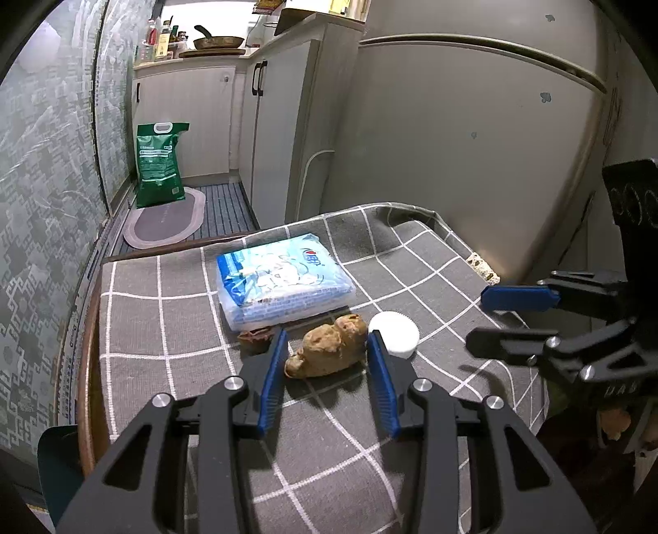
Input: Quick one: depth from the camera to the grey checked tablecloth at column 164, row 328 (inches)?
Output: 4.5 in
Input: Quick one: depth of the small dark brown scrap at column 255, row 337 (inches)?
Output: 4.8 in
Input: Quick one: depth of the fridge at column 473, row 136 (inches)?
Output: 7.9 in
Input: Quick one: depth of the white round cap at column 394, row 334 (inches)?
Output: 5.3 in
